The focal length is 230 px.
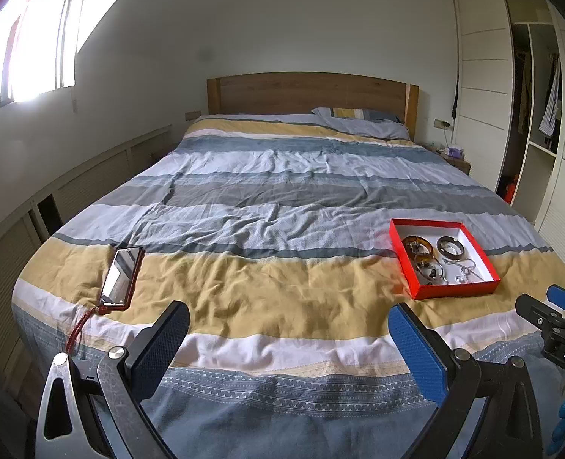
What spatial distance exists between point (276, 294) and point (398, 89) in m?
2.082

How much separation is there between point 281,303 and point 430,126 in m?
2.281

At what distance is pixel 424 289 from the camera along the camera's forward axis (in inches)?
12.57

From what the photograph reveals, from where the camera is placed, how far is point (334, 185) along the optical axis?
0.719 metres

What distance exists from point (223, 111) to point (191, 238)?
1.760 metres

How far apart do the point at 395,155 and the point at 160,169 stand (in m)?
1.175

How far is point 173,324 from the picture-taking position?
0.088m

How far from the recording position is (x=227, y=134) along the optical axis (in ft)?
4.631

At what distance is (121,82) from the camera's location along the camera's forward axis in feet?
3.769

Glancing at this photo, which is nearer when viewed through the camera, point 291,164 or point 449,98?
point 291,164

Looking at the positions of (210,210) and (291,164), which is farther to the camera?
(291,164)

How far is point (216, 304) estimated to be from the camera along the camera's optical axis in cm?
33.4

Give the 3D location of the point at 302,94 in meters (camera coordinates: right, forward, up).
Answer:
(0.157, 1.716, 1.131)

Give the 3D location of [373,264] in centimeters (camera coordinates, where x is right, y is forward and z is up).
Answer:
(16.7, 40.5, -6.5)

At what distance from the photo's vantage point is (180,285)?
36.2 cm

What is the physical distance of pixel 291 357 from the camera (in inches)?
10.03

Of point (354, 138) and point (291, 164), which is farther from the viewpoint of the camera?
point (354, 138)

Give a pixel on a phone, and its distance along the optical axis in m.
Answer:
[120,276], 0.383 m
